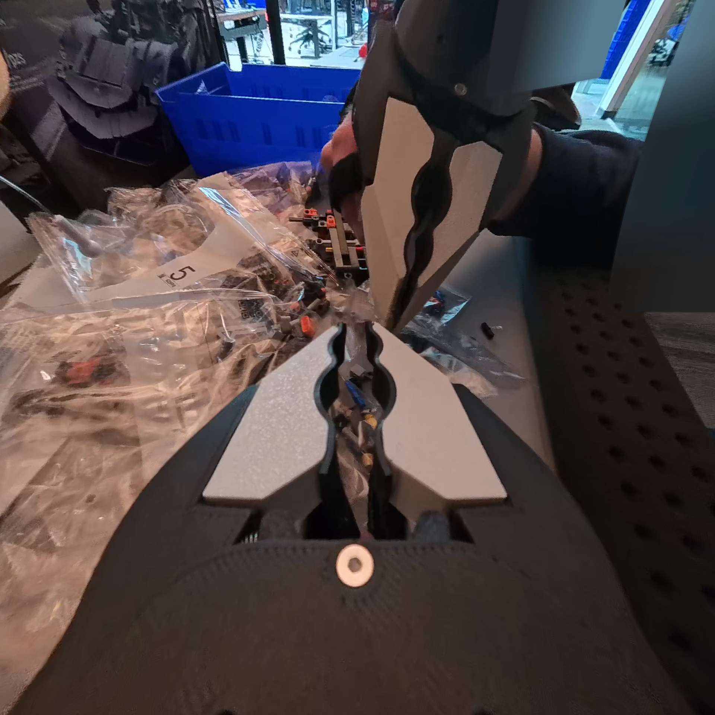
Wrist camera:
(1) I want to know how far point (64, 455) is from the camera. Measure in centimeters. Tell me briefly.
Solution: Point (64, 455) sits 19.3 centimeters from the camera.
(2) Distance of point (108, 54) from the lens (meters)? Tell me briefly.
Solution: The camera is separated from point (108, 54) by 0.348 meters.
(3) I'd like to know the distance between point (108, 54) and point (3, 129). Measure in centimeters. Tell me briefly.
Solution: The vector from point (108, 54) to point (3, 129) has a length of 15.4 centimeters.
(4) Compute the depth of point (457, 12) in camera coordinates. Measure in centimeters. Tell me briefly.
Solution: In camera coordinates, point (457, 12) has a depth of 13.6 centimeters.
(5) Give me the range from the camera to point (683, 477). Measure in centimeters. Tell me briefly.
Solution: In this image, the depth of point (683, 477) is roughly 17.7 centimeters.
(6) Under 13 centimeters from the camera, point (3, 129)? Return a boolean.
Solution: False
